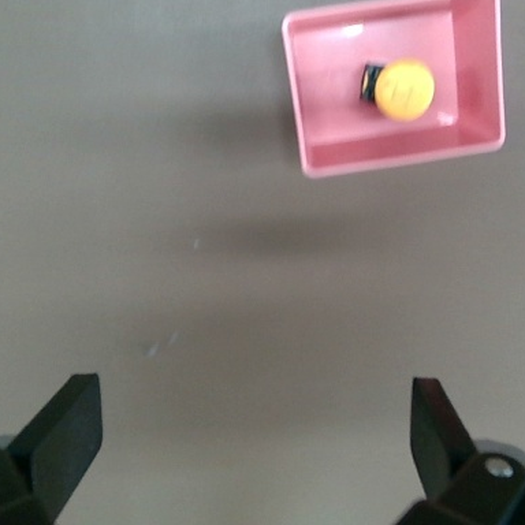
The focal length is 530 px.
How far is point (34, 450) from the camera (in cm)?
11.3
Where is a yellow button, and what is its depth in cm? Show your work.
Position in the image: (406, 84)
Endpoints: (404, 59), (404, 120)
Span in pixels = 120 - 59 = 61 px
Physical span: about 4.0 cm
Distance from the camera = focal length * physical span / span in pixels = 530 * 4.0 / 61 = 34.8 cm
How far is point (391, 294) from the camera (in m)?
0.476
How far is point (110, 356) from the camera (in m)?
0.476
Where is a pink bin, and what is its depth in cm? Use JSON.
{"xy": [446, 29], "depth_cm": 41.4}
